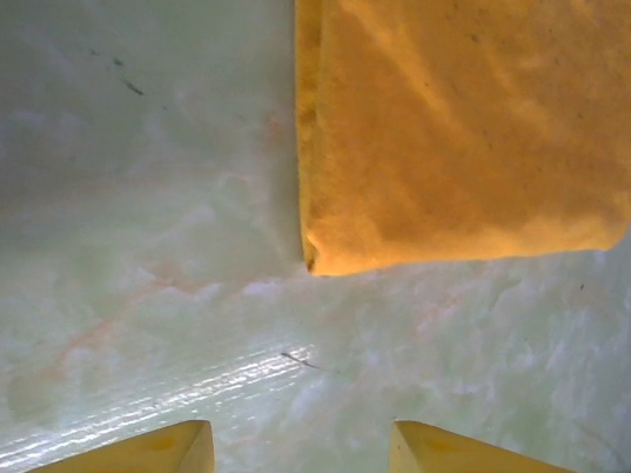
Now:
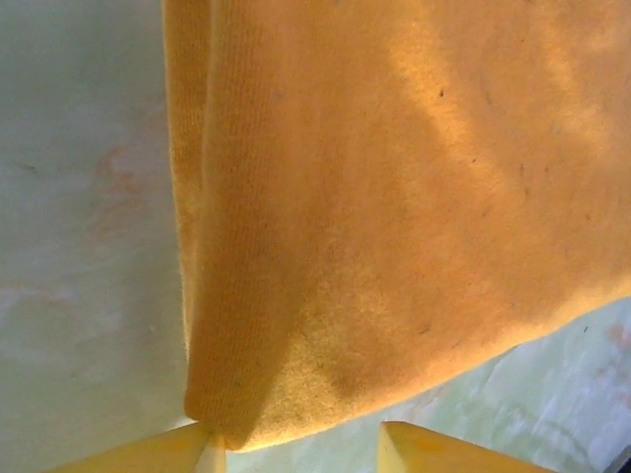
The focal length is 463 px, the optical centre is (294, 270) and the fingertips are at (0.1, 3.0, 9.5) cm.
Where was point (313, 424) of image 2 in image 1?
[369, 256]
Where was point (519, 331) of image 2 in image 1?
[495, 233]
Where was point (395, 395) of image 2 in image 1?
[415, 251]
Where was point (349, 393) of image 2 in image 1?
[388, 238]
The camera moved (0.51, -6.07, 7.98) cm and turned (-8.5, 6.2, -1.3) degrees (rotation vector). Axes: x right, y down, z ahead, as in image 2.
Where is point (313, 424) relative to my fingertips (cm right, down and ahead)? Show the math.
Same point in image 1: (369, 256)
Lens distortion: small
Without the rotation = (369, 256) rotated by (8.5, -6.2, 1.3) degrees = (320, 188)
Parallax in y = 188 - 424 = -236 px
Pixels from centre = 188 - 270 = -82 px
Depth = (focal length * move down - pixels from centre * move ahead) / parallax = (463 * (-6.07) - (-82) * 7.98) / (-236) = (-2810.41 - (-654.36)) / (-236) = -2156.05 / (-236) = 9.1 cm
Right of the camera = (x - centre x) * depth / focal length = (313 - 294) * 9.1 / 463 = 0.4 cm
Down from the camera = (y - centre y) * depth / focal length = (424 - 270) * 9.1 / 463 = 3.0 cm
Offset = (right, down, depth) - fingertips = (0.4, 3.0, 9.1) - (0.1, 3.0, 9.5) = (0.3, 0.0, -0.4) cm
Between the fingers? yes
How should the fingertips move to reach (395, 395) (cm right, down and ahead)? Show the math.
Same point in image 1: (415, 251)
Lens distortion: small
Without the rotation = (415, 251) rotated by (8.5, -6.2, 1.3) degrees = (365, 185)
Parallax in y = 185 - 395 = -210 px
Pixels from centre = 185 - 270 = -85 px
Depth = (focal length * move down - pixels from centre * move ahead) / parallax = (463 * (-6.07) - (-85) * 7.98) / (-210) = (-2810.41 - (-678.3)) / (-210) = -2132.11 / (-210) = 10.2 cm
Right of the camera = (x - centre x) * depth / focal length = (395 - 294) * 10.2 / 463 = 2.2 cm
Down from the camera = (y - centre y) * depth / focal length = (395 - 270) * 10.2 / 463 = 2.8 cm
Offset = (right, down, depth) - fingertips = (2.2, 2.8, 10.2) - (0.1, 3.0, 9.5) = (2.1, -0.2, 0.7) cm
Between the fingers? maybe
